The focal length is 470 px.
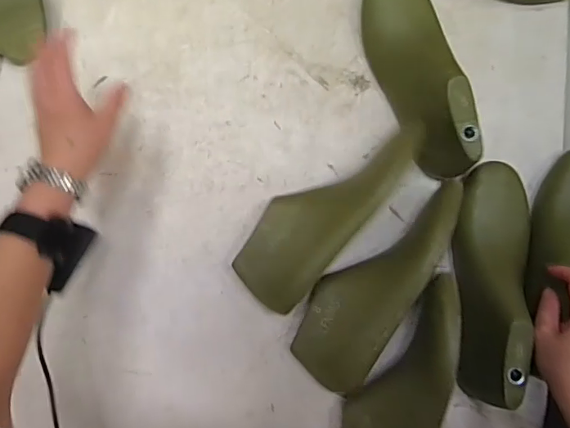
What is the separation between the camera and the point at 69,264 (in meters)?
0.42

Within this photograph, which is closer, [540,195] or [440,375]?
[440,375]

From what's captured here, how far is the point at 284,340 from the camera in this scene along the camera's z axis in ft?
1.73

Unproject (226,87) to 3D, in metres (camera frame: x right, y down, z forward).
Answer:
(-0.070, -0.149, 0.545)

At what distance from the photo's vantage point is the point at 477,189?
530 mm

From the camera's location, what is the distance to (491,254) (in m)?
0.52

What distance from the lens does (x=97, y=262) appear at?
51.6 centimetres

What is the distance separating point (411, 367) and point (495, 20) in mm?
414

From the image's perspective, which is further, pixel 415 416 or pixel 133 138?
pixel 133 138

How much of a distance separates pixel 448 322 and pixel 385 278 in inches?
2.80

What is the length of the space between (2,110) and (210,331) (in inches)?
13.96

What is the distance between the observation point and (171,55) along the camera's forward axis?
54.2 centimetres

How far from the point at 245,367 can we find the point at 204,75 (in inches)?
13.23

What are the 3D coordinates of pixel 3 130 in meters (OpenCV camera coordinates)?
(-0.331, -0.098, 0.527)

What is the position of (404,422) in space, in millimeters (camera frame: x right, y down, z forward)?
(115, 203, 477)

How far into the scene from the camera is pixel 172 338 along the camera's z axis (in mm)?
524

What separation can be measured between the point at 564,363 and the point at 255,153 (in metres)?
0.36

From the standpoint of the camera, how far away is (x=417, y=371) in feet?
1.57

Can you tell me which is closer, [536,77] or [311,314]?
[311,314]

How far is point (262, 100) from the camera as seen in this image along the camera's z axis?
1.797 feet

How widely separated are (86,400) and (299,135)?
0.38 m
